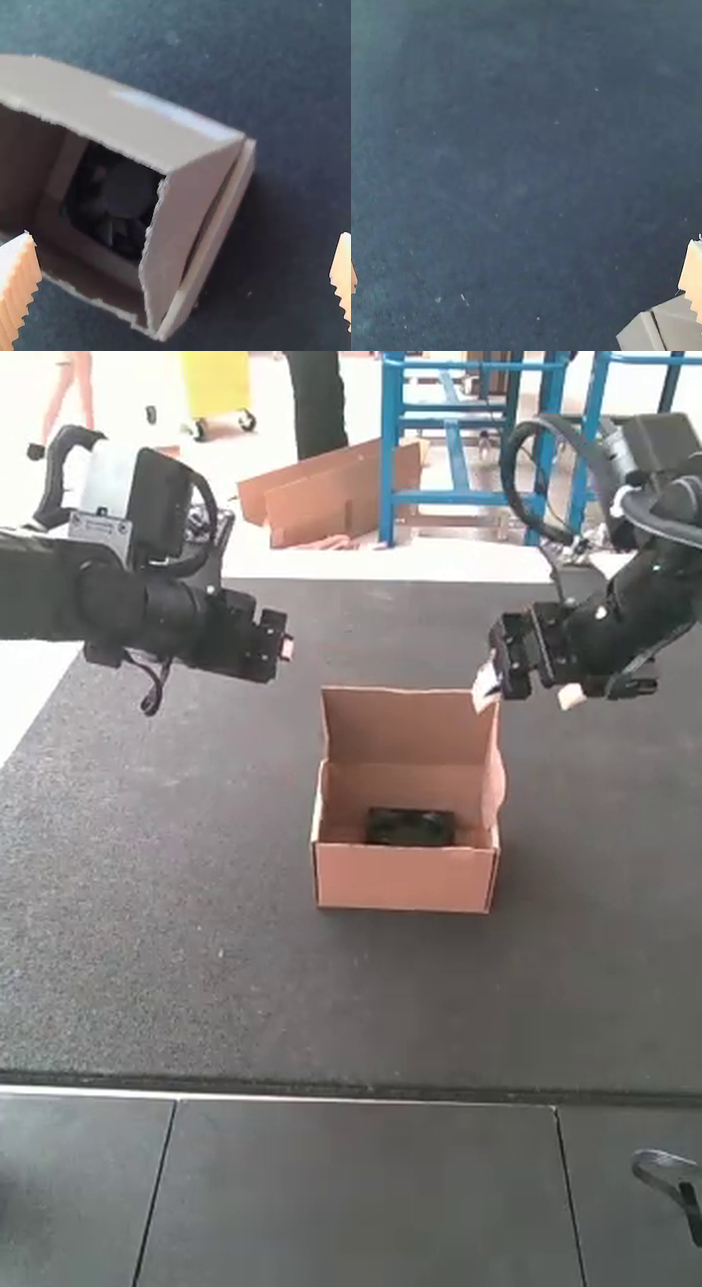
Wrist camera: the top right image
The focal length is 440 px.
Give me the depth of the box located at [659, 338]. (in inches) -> Looks like 9.3 in.
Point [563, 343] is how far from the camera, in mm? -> Approximately 311 mm.
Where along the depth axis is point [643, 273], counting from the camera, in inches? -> I'd estimate 13.4 in.
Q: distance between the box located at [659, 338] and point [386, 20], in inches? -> I get 19.4 in.
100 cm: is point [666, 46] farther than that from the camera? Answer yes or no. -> No
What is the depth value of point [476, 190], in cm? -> 38.3 cm from the camera.
